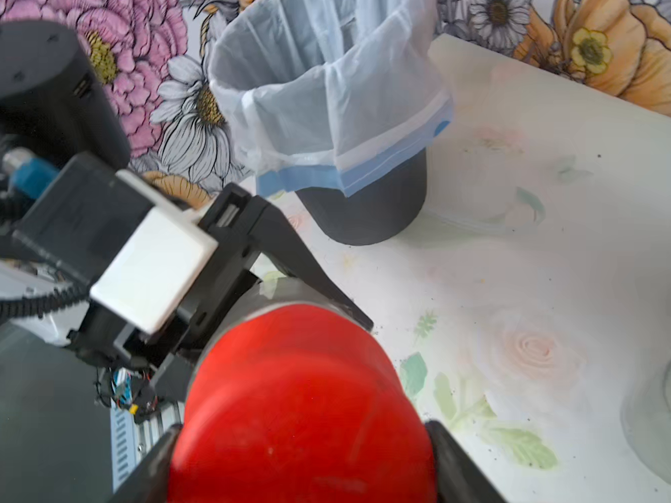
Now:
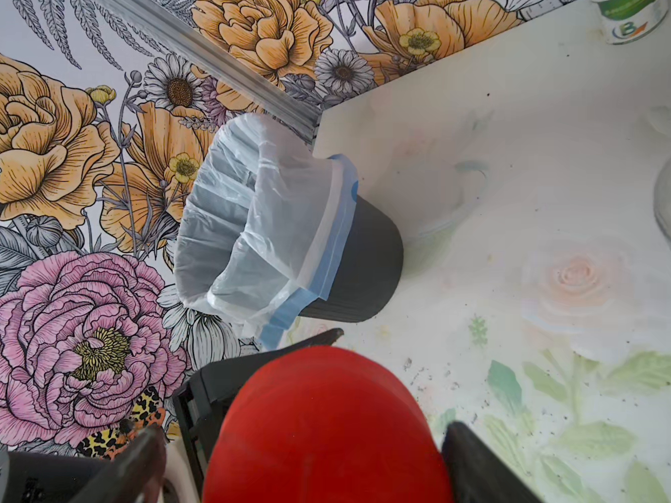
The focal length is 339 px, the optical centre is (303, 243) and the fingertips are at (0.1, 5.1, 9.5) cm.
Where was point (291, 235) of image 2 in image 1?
[368, 111]
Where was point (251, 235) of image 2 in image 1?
[335, 74]
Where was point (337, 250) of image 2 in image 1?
[386, 166]
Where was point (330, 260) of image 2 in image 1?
[375, 167]
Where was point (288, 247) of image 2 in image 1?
[357, 120]
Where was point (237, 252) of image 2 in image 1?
[309, 78]
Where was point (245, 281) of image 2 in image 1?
[292, 113]
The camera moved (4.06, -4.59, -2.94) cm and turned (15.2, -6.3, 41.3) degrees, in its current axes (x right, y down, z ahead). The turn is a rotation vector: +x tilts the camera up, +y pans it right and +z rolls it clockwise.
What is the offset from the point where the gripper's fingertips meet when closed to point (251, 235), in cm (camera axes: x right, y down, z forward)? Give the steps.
In image 1: (335, 74)
Lens distortion: small, but non-square pixels can throw off triangulation
Estimated depth ≈ 32.7 cm
Right of the camera = (x − centre x) × depth / focal length = (251 − 303) × 32.7 / 339 = -5.0 cm
Down from the camera = (y − centre y) × depth / focal length = (235 − 243) × 32.7 / 339 = -0.8 cm
From the fingertips = (right, down, depth) − fingertips = (-5.0, -0.8, 32.7) − (0.1, 5.1, 9.5) = (-5.1, -5.9, 23.2) cm
Between the fingers? no
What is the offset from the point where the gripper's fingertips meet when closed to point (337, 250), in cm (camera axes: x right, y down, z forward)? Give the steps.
In image 1: (386, 166)
Lens distortion: small
Without the rotation = (386, 166) rotated by (-15.2, 6.3, -41.3) degrees = (379, 202)
Parallax in y = 202 − 250 = -48 px
Pixels from centre = 202 − 243 = -41 px
Depth = (focal length × move down − pixels from centre × move ahead) / parallax = (339 × (-4.59) − (-41) × (-2.94)) / (-48) = (-1556.01 − 120.54) / (-48) = -1676.55 / (-48) = 34.9 cm
Right of the camera = (x − centre x) × depth / focal length = (337 − 303) × 34.9 / 339 = 3.5 cm
Down from the camera = (y − centre y) × depth / focal length = (250 − 243) × 34.9 / 339 = 0.7 cm
From the fingertips = (right, down, depth) − fingertips = (3.5, 0.7, 34.9) − (0.1, 5.1, 9.5) = (3.4, -4.4, 25.4) cm
Between the fingers? no
